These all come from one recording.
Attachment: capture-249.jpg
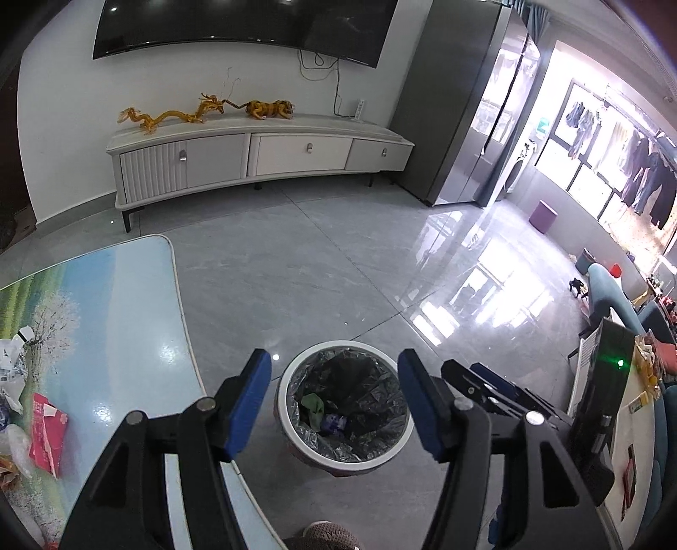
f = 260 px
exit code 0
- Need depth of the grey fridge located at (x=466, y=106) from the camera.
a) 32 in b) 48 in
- b)
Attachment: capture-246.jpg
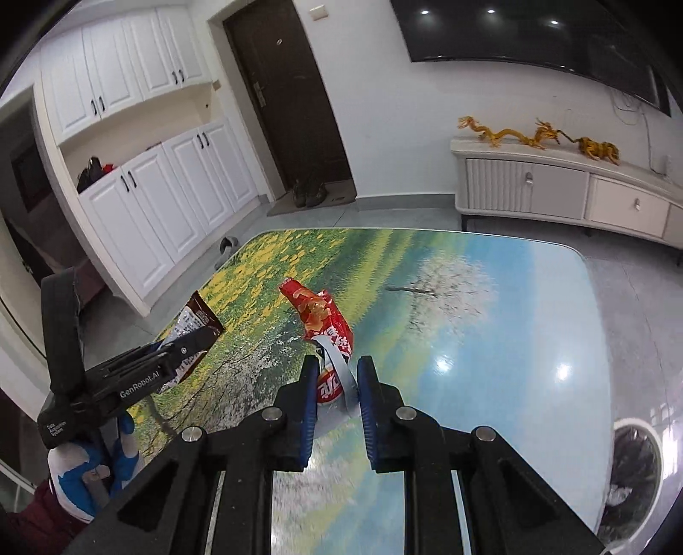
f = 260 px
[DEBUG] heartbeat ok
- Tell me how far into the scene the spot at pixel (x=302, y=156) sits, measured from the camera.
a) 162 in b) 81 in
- b)
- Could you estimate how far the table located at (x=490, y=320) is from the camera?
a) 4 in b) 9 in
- b)
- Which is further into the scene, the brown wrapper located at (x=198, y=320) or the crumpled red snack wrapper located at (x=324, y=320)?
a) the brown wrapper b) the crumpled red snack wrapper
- a)
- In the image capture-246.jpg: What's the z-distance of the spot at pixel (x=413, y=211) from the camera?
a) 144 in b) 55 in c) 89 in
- b)
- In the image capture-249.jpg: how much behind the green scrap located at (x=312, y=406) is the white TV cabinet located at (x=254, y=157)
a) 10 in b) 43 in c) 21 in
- c)
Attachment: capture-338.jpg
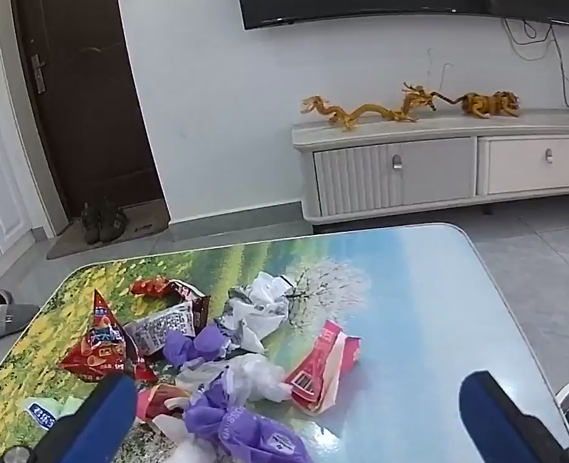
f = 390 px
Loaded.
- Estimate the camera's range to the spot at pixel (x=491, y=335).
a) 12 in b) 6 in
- a)
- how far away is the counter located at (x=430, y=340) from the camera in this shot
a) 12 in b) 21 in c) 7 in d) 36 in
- a)
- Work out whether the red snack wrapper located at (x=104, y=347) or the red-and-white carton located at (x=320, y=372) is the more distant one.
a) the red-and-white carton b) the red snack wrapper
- b)
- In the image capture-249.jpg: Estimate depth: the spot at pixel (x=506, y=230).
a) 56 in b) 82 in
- b)
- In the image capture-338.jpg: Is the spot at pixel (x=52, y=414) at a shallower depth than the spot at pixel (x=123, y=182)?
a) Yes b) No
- a)
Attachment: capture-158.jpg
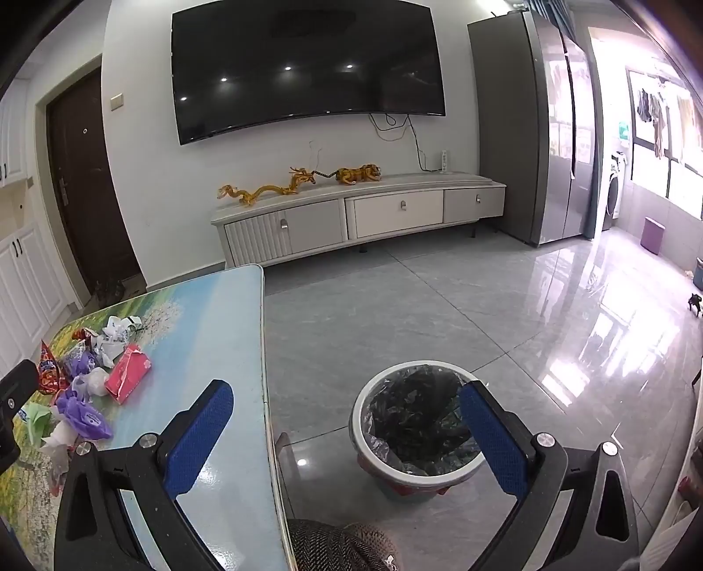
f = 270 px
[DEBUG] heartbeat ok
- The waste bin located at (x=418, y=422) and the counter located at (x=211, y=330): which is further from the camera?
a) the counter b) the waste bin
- b)
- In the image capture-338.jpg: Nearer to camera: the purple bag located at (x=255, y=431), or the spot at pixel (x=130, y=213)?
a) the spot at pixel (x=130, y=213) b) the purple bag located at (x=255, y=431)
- b)
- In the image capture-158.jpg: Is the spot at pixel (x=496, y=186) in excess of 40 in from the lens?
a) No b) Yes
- b)
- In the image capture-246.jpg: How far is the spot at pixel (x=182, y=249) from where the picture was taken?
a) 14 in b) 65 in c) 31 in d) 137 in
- b)
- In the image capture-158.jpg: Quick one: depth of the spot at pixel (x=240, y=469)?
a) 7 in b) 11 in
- a)
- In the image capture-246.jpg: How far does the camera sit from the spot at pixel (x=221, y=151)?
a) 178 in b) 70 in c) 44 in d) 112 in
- b)
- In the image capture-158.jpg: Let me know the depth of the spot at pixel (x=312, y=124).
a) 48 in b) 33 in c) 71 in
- a)
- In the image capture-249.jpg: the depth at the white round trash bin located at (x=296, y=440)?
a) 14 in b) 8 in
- a)
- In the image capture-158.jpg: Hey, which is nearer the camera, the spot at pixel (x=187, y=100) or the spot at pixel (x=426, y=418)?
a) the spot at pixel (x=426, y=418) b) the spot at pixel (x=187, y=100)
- a)
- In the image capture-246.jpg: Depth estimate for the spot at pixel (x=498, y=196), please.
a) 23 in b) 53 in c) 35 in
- c)
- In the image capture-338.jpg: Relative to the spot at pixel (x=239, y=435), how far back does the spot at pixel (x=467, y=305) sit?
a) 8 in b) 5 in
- b)
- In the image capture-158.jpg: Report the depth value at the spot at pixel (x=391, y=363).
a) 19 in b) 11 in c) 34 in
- c)
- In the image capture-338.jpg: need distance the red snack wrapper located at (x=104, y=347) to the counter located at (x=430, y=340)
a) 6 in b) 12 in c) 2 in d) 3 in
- b)
